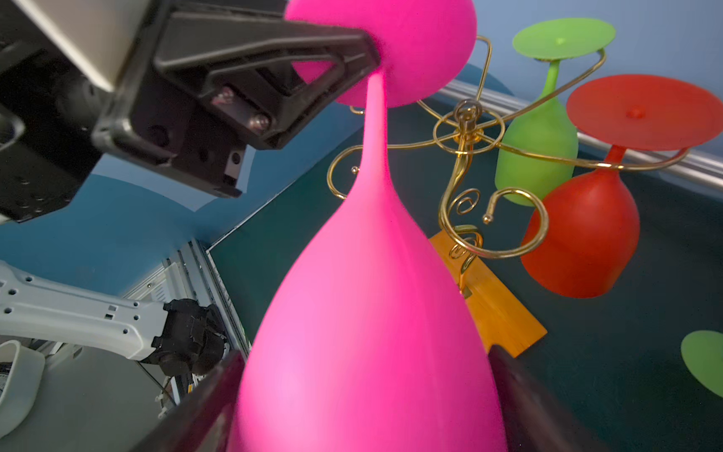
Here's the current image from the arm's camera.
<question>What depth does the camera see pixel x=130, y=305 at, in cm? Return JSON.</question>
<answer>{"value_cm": 39.1}</answer>
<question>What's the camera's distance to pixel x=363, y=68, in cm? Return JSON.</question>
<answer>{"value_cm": 11.0}</answer>
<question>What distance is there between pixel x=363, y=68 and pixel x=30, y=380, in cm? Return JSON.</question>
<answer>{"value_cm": 87.9}</answer>
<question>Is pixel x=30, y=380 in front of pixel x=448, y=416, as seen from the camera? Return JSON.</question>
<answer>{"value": false}</answer>
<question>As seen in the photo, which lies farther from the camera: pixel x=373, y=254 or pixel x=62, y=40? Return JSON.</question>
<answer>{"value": "pixel x=62, y=40"}</answer>
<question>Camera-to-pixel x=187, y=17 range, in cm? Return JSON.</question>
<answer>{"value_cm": 10.4}</answer>
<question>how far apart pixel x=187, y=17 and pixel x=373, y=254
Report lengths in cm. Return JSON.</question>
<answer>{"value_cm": 11.3}</answer>
